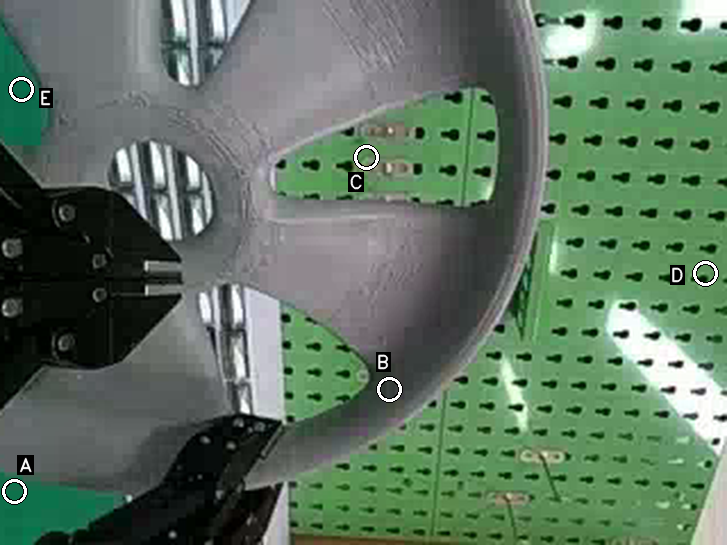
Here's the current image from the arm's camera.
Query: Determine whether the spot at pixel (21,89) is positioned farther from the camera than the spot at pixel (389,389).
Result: Yes
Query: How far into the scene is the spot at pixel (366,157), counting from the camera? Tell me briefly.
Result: About 71cm from the camera.
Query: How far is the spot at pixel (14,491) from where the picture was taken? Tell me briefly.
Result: It's 56cm away.
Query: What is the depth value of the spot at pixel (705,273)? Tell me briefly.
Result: I'd say 73cm.
